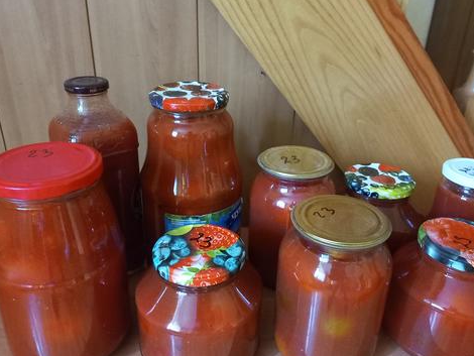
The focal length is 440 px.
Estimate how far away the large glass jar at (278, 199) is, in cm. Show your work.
Edge pixels: (323, 152), (251, 262)
Physical span ~ 16.4 cm
Apparent span = sqrt((323 - 251)**2 + (262 - 152)**2) = 131 px
Depth = focal length * physical span / apparent span = 440 * 16.4 / 131 = 55.1 cm
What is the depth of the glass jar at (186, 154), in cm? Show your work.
Edge pixels: (184, 81), (194, 223)
Physical span ~ 17.2 cm
Apparent span = sqrt((194 - 184)**2 + (223 - 81)**2) = 142 px
Depth = focal length * physical span / apparent span = 440 * 17.2 / 142 = 53.3 cm
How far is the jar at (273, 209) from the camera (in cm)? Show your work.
Edge pixels: (325, 153), (252, 263)
Physical span ~ 16.4 cm
Apparent span = sqrt((325 - 252)**2 + (263 - 153)**2) = 132 px
Depth = focal length * physical span / apparent span = 440 * 16.4 / 132 = 54.7 cm
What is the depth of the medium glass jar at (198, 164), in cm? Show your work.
Edge pixels: (185, 81), (193, 223)
Physical span ~ 17.2 cm
Apparent span = sqrt((193 - 185)**2 + (223 - 81)**2) = 142 px
Depth = focal length * physical span / apparent span = 440 * 17.2 / 142 = 53.3 cm
